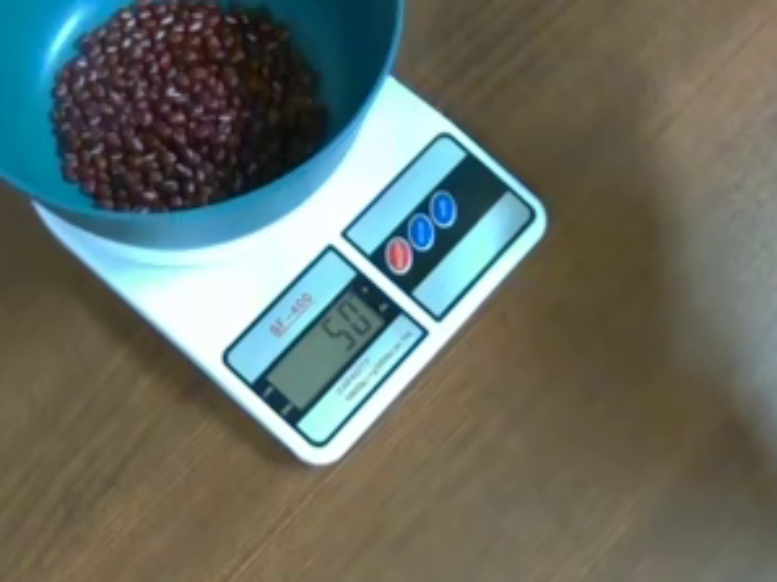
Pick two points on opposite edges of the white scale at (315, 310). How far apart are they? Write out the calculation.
Actual size ≈ 15.2 cm
Opposite edges: (178, 345), (409, 92)
Size in pixels = √((409 - 178)² + (345 - 92)²) = 343 px
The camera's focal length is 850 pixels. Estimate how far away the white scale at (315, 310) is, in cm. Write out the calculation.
Depth = focal length · actual size / size in pixels = 850 · 15.2 / 343 = 37.7 cm
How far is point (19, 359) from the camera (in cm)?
36.8
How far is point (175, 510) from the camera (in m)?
0.350
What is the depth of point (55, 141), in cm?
34.7
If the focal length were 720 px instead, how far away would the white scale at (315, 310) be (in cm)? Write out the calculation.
Depth = focal length · actual size / size in pixels = 720 · 15.2 / 343 = 31.9 cm
